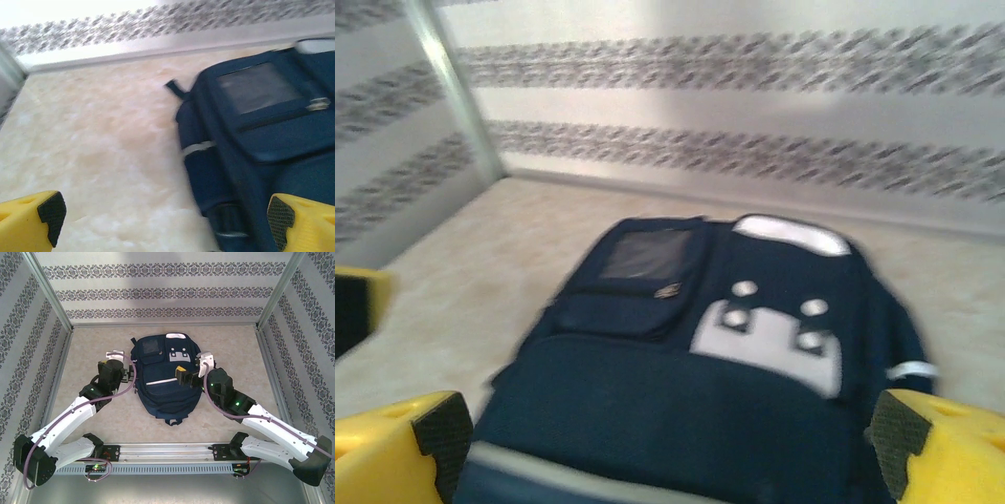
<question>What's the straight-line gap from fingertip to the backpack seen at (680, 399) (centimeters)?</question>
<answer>Measured at the fingertips, my distance to the backpack seen at (680, 399) is 20 centimeters.</answer>
